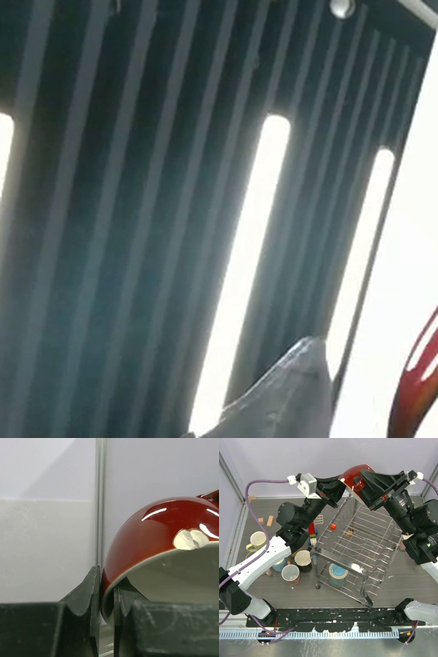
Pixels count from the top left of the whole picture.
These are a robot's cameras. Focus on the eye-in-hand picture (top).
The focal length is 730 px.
Q: Tell me the distance from the viewpoint to the spot at (129, 126). In metres, please.
A: approx. 2.03 meters
Q: Work out which of the spot at (139, 383) and the spot at (71, 173) is closer to the camera.
A: the spot at (71, 173)
Q: Not the pixel distance, the real one: how far is the spot at (303, 117) from the spot at (129, 126), in metres?
A: approx. 0.68 meters
Q: Looking at this photo, what's the depth of the spot at (303, 117), in metres?
A: approx. 2.47 meters
